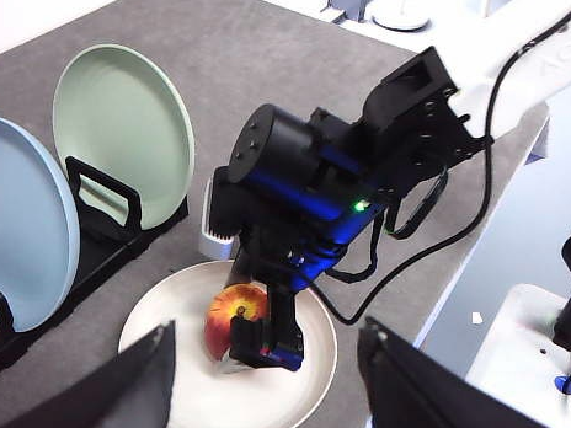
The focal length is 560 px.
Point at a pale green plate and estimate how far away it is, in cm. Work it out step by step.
Location: (121, 119)
Edges: (61, 74), (190, 180)
Size in the image = √((190 − 61)² + (180 − 74)²) = 167 px
True size ≈ 18.9 cm
Depth = focal length × true size ÷ size in the image = 560 × 18.9 ÷ 167 = 63.4 cm
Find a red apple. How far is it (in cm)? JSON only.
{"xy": [244, 298], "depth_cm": 49.3}
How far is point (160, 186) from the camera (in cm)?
61.3
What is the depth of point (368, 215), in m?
0.40
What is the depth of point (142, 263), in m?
0.62
